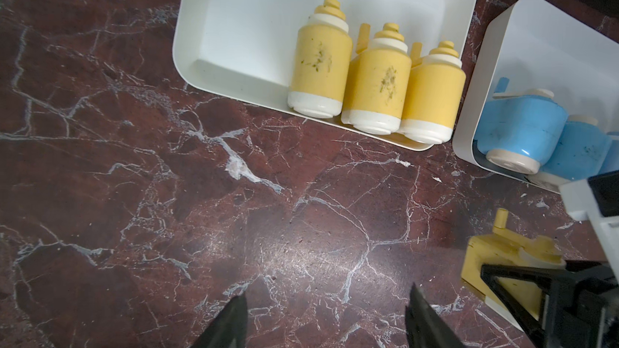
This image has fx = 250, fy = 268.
Operator: Check: the yellow sharpener lies to the left of the end effector?
Robot: no
Operator: If we only count the gripper's forward direction, how far is the yellow sharpener from the fingertips (cm)?
Robot: ~13 centimetres
